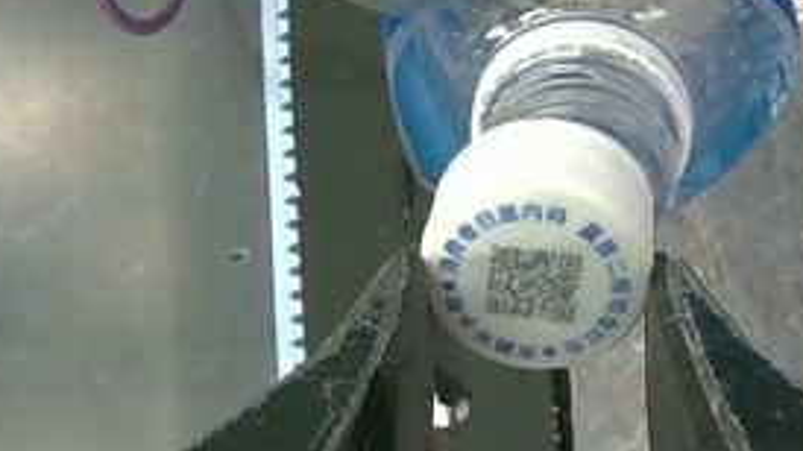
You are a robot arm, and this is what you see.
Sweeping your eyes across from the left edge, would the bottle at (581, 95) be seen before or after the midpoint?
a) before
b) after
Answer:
b
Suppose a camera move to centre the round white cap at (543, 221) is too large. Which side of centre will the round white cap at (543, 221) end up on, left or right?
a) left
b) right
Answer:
a
